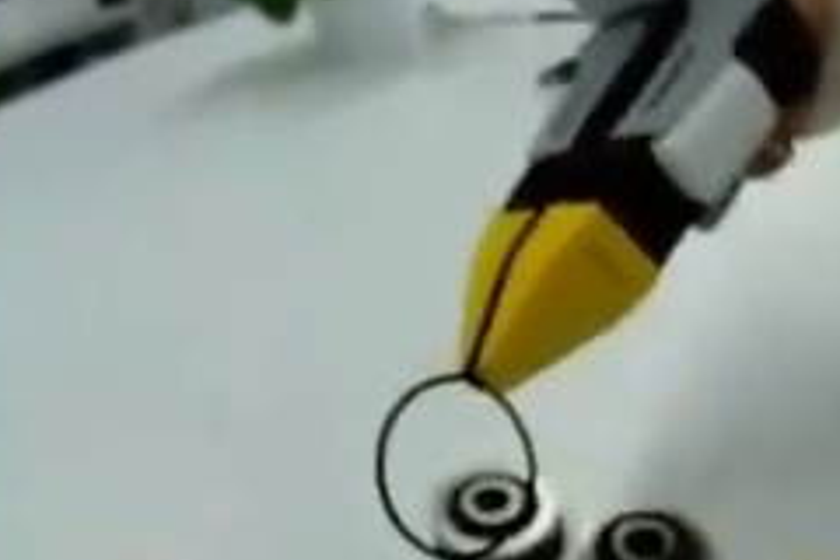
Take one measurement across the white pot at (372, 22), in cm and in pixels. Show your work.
True size ≈ 13.3 cm
Opposite edges: (313, 5), (425, 5)
Size in pixels = 425 - 313 = 112 px
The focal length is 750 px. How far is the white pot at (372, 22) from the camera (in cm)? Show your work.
Depth = focal length * true size / size in pixels = 750 * 13.3 / 112 = 89.1 cm
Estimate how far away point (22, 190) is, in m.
0.61
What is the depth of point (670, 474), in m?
0.26
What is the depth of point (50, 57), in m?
2.38
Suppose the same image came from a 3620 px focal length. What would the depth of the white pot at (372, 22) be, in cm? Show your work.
Depth = focal length * true size / size in pixels = 3620 * 13.3 / 112 = 429.9 cm
